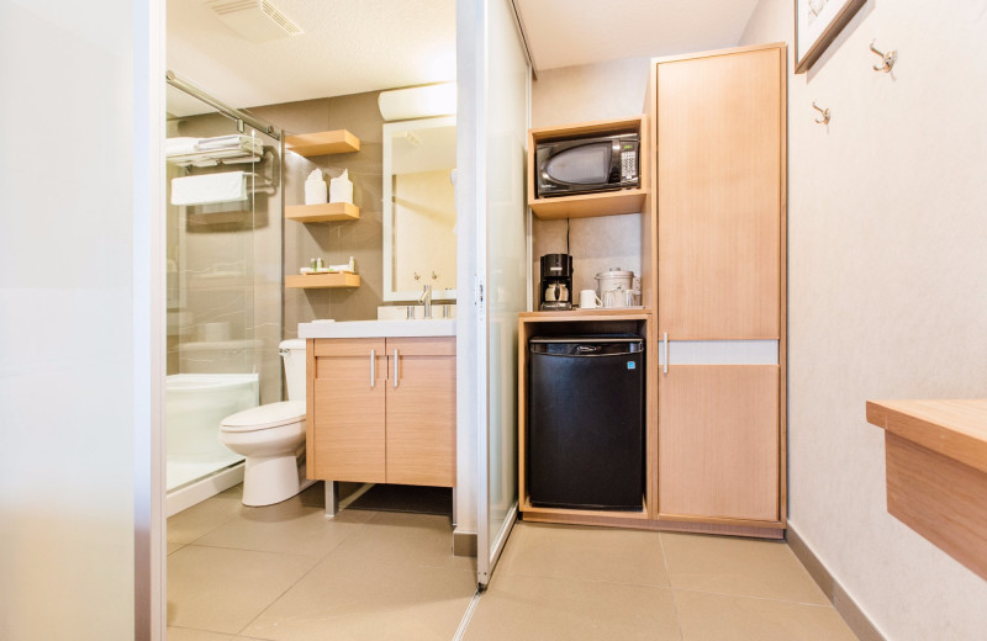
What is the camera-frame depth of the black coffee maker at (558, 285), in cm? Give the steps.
Opposite edges: (557, 253), (556, 310)
True size across the view: about 33.4 cm
Size in pixels = sqrt((557 - 556)^2 + (310 - 253)^2) = 57 px
Focal length: about 400 px
Depth = focal length * true size / size in pixels = 400 * 33.4 / 57 = 234.4 cm
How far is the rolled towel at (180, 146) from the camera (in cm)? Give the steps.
Opposite edges: (165, 146), (197, 143)
True size across the view: about 21.5 cm
Size in pixels = sqrt((197 - 165)^2 + (146 - 143)^2) = 32 px
Depth = focal length * true size / size in pixels = 400 * 21.5 / 32 = 268.8 cm
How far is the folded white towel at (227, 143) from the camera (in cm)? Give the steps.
Opposite edges: (197, 142), (256, 142)
True size across the view: about 39.2 cm
Size in pixels = 256 - 197 = 59 px
Depth = focal length * true size / size in pixels = 400 * 39.2 / 59 = 265.8 cm
